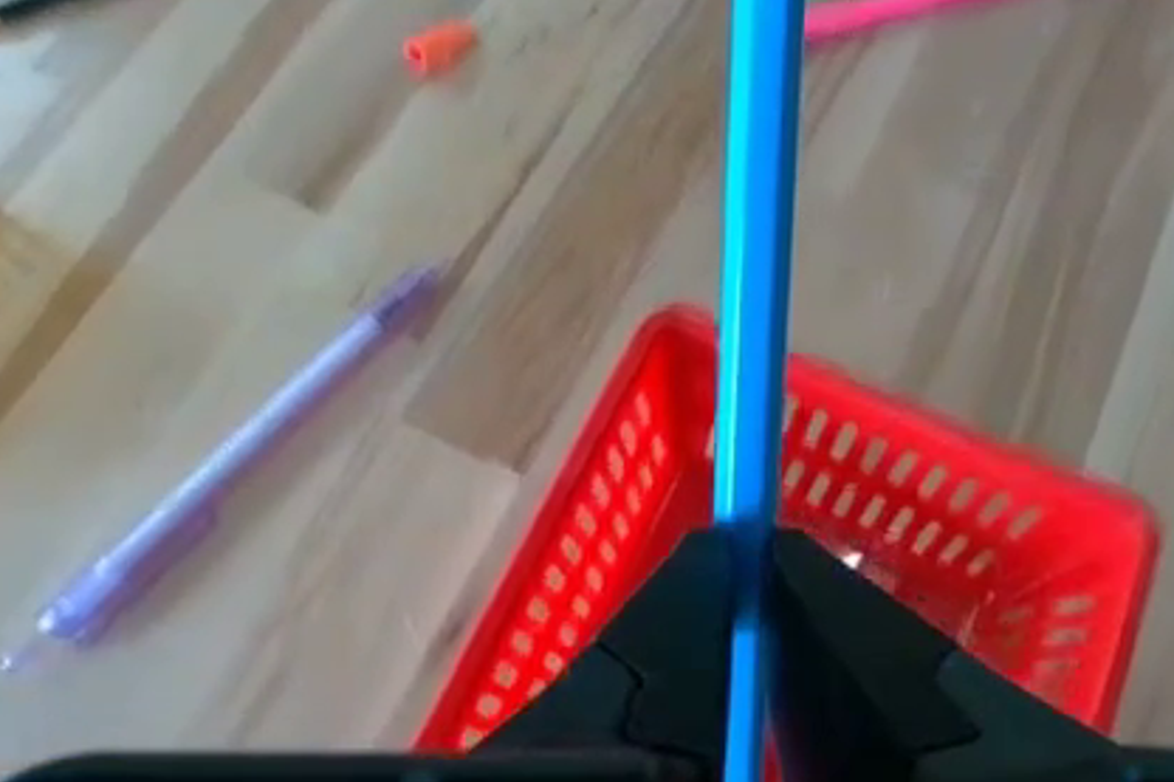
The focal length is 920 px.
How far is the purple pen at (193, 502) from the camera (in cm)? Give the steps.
Real span ~ 13.4 cm
Edge pixels: (52, 640), (435, 268)
Span in pixels = sqrt((435 - 52)**2 + (640 - 268)**2) = 534 px
Distance from the camera = focal length * real span / span in pixels = 920 * 13.4 / 534 = 23.1 cm
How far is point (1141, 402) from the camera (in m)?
0.248
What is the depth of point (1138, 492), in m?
0.239
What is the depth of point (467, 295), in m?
0.258
